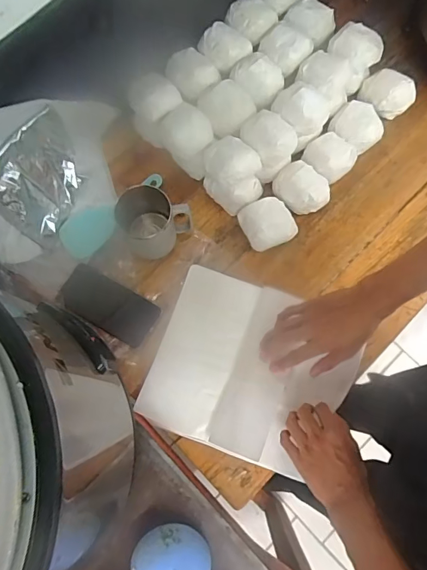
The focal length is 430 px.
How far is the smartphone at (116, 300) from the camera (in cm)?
67.3
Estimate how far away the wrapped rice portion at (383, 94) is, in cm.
74.2
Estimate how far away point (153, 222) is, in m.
0.619
